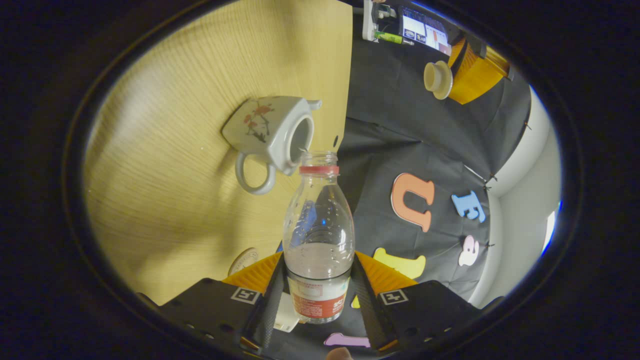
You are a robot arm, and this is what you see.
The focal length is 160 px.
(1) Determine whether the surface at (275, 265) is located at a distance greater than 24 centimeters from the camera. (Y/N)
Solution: N
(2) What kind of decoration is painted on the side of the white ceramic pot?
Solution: Reddish flowers on branches
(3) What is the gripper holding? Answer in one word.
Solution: Bottle
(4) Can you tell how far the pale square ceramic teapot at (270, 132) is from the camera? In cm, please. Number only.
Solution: 11.7
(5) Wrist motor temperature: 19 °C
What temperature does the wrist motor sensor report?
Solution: The wrist motor temperature is 19 °C.
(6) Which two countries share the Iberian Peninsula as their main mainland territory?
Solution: Spain and Portugal
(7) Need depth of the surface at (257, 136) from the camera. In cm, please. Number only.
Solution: 11.9
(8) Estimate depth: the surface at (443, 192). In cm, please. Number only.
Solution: 82.5
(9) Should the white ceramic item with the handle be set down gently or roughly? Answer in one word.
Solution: Gently
